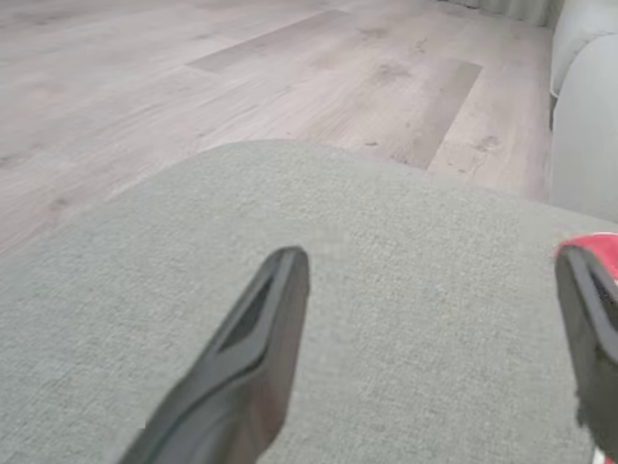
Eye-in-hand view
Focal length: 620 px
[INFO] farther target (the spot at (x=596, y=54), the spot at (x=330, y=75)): the spot at (x=330, y=75)
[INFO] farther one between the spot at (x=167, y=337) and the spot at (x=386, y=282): the spot at (x=386, y=282)
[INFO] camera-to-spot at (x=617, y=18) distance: 5 feet
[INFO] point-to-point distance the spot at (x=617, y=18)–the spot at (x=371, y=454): 6 feet
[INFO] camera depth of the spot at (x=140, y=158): 4 feet
